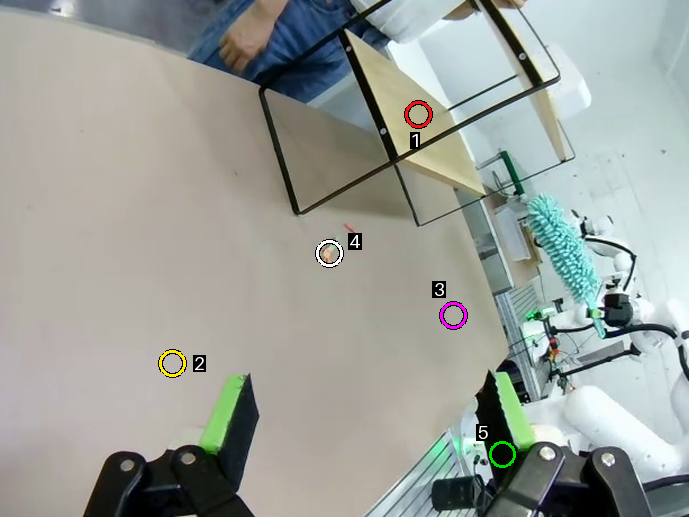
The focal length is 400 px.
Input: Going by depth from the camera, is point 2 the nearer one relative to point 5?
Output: nope
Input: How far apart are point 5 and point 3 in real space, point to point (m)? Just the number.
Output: 0.840
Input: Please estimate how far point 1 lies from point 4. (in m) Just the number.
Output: 0.247
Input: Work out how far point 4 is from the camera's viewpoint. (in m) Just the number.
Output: 0.599
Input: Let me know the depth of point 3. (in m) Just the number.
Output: 0.917
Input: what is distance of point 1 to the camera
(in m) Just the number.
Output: 0.570
